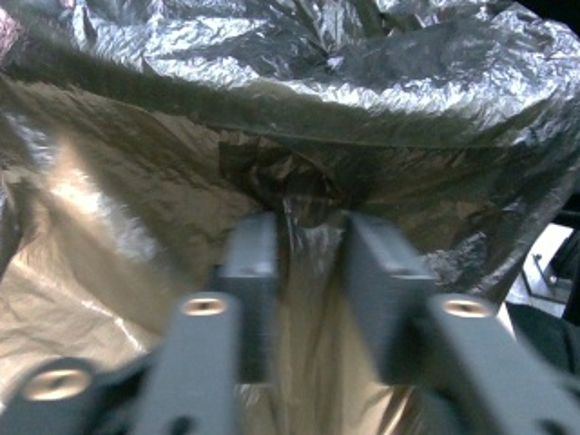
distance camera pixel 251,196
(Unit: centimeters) About 10.5 cm
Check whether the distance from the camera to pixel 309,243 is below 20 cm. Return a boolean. True
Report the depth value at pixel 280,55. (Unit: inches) About 3.6 in
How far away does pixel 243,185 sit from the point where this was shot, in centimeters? About 10.2 cm
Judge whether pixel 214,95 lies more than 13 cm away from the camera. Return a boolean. False
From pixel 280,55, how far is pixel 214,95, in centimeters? About 1.9 cm
